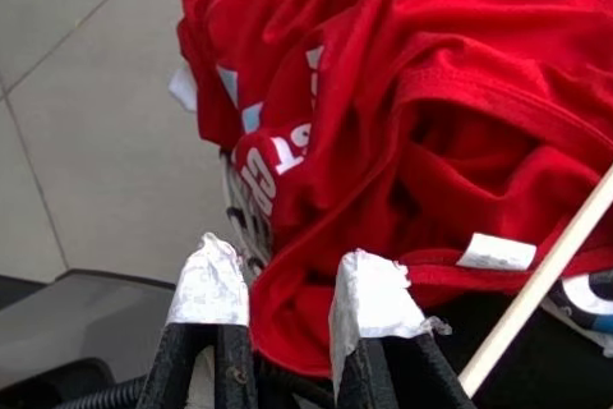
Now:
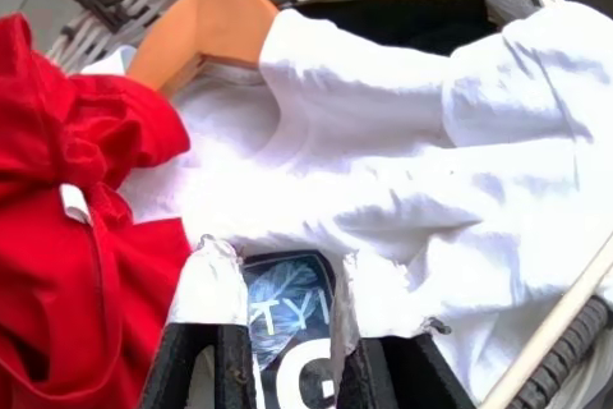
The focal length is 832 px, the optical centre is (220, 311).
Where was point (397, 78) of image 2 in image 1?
out of view
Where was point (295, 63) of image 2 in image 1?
out of view
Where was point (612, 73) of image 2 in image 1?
out of view
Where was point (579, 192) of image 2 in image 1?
out of view
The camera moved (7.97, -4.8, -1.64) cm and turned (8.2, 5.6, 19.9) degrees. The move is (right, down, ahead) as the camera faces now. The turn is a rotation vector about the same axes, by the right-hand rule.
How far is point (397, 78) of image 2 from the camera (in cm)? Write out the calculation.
Match in image 1: out of view, so can't triangulate
Estimated depth ≈ 35.8 cm
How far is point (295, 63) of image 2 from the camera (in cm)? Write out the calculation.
Match in image 1: out of view, so can't triangulate
Estimated depth ≈ 39.1 cm
